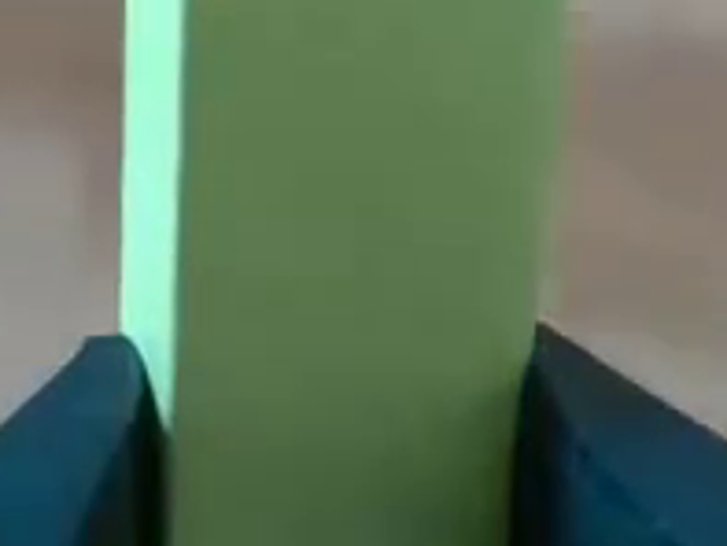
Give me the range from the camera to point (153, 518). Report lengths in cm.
8.9
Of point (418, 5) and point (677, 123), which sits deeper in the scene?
point (677, 123)
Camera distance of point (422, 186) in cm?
8.7
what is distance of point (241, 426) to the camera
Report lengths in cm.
8.7
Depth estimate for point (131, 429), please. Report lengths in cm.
8.7
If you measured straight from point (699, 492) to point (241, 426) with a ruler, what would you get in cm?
3.1
